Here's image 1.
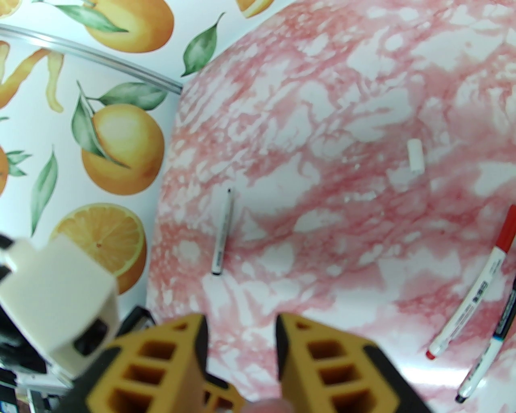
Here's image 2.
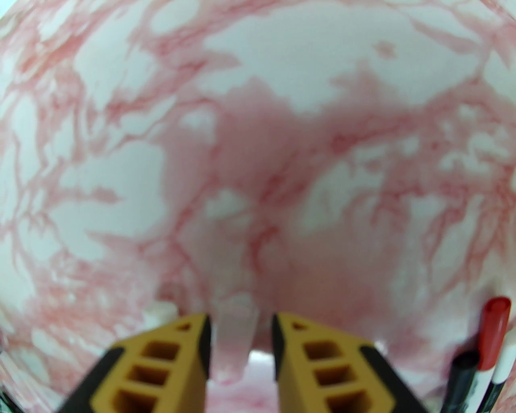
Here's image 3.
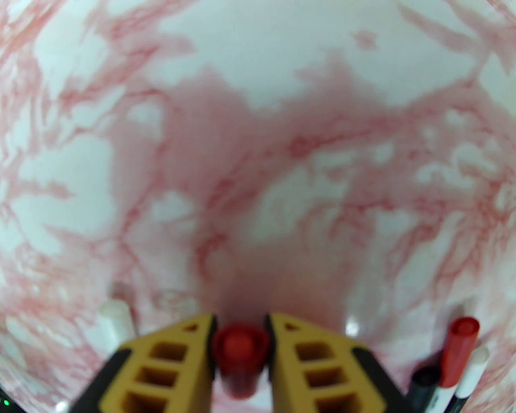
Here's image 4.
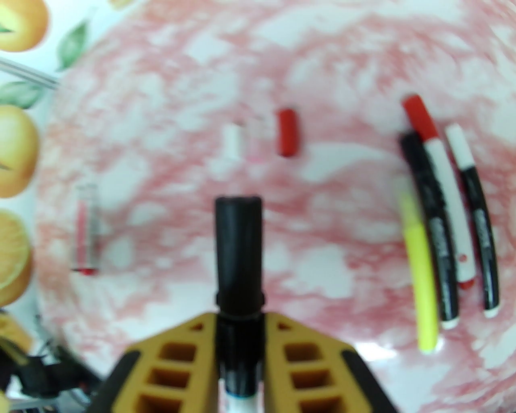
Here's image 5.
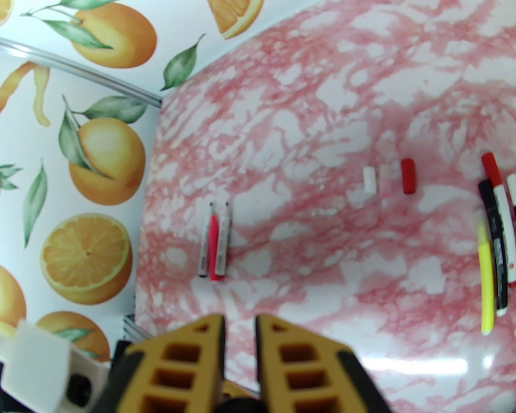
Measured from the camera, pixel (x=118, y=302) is 71.2 centimeters away.
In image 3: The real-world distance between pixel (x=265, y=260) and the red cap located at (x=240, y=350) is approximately 3.3 centimeters.
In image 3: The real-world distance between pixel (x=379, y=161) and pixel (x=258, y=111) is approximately 4.4 centimeters.
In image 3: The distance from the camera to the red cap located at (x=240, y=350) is 7.0 centimeters.
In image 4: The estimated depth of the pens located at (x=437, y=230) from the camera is 13.8 centimeters.
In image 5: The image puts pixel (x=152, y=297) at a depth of 59.8 centimeters.
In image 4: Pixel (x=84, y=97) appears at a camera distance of 44.7 centimeters.
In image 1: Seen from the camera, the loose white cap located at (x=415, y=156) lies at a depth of 20.4 centimeters.
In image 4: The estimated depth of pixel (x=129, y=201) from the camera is 31.0 centimeters.
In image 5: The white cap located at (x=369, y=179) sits 28.7 centimeters from the camera.
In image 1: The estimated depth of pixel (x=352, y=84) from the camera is 29.1 centimeters.
